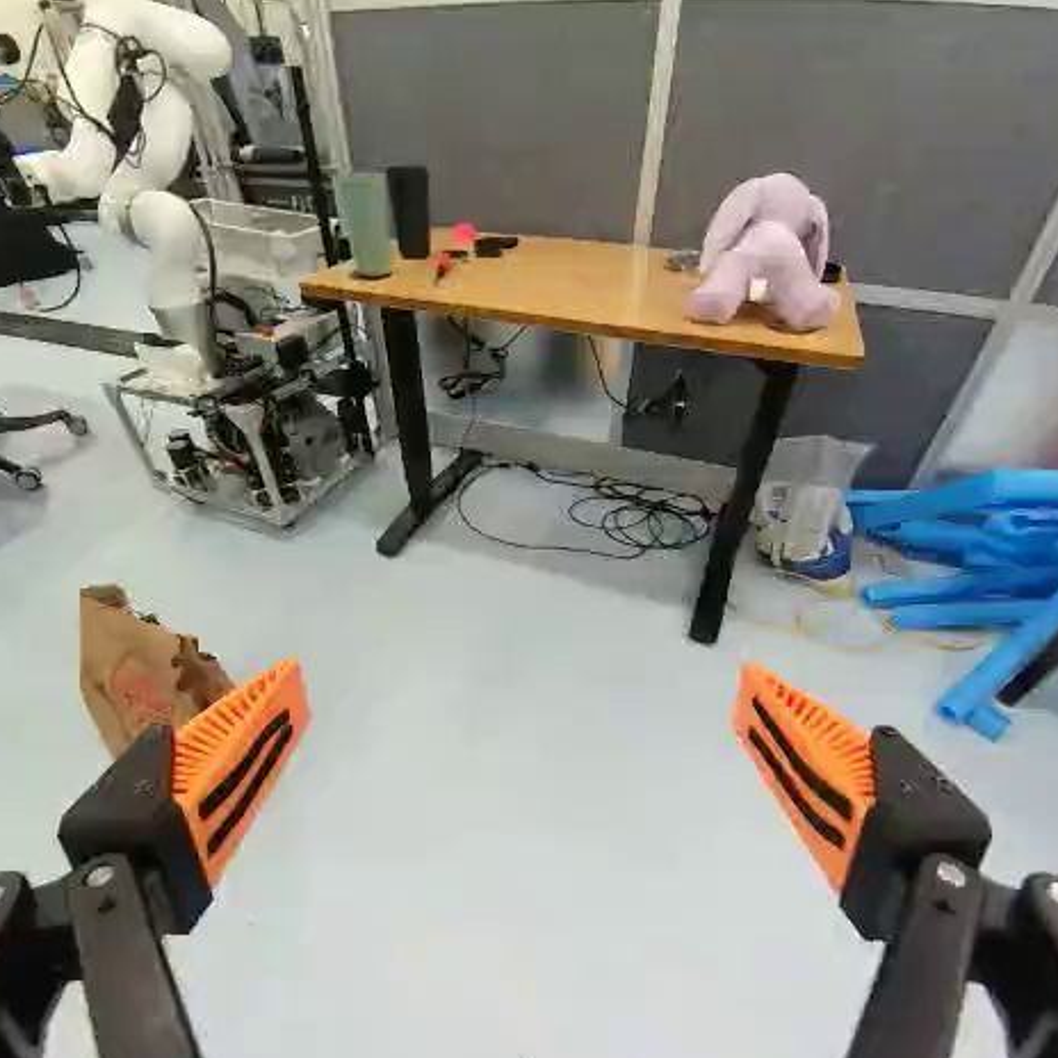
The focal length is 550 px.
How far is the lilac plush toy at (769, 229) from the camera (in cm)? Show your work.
Physical size ≈ 21.9 cm
Edges: (762, 302), (775, 173)
Apparent size = √((775 - 762)² + (302 - 173)²) = 130 px
Depth = focal length · physical size / apparent size = 550 · 21.9 / 130 = 92.7 cm
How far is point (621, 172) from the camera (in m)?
1.30
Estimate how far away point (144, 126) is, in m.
1.09
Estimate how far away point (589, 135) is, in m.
1.28
